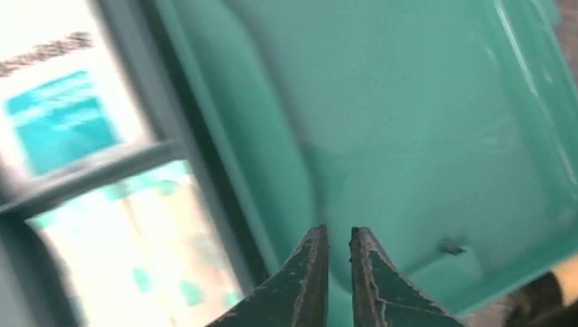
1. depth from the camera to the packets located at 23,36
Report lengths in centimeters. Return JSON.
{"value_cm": 21.5}
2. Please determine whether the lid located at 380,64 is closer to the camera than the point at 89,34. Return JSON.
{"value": false}
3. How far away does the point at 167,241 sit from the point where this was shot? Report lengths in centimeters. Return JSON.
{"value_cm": 21.3}
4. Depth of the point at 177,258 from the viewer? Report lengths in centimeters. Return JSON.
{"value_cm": 21.2}
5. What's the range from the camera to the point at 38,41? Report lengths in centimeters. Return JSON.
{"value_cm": 21.5}
